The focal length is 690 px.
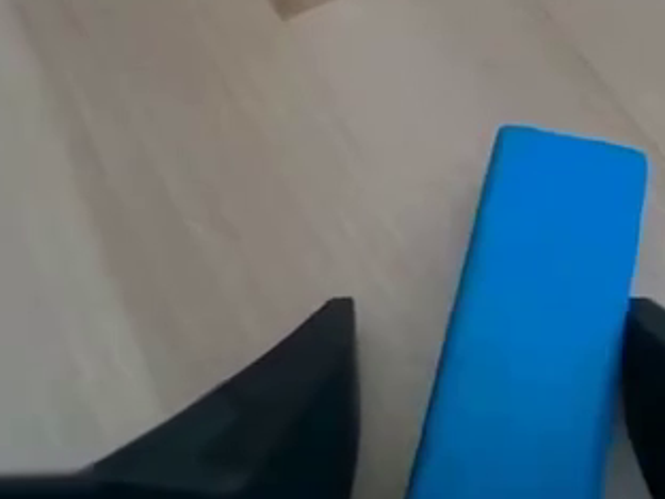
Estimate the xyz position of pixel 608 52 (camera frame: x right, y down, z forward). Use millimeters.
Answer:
(52, -37, 122)

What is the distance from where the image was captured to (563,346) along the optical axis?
89 mm

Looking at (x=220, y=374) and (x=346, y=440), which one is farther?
(x=220, y=374)

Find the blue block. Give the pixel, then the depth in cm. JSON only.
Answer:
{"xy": [540, 335], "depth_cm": 9.0}

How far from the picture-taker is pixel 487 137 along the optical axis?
120mm

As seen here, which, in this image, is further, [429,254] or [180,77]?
[180,77]

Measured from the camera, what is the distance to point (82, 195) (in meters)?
0.129

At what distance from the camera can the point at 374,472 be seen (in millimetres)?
104

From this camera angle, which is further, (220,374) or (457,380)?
(220,374)

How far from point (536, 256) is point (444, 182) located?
29 mm

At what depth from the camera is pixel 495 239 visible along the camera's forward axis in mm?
96

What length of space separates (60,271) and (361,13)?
72 millimetres

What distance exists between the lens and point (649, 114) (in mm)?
116

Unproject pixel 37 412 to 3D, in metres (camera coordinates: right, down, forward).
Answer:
(-0.045, 0.025, 0.116)

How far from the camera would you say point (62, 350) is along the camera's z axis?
0.391 ft

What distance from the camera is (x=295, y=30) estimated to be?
0.135m

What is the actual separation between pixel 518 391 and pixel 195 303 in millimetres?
56
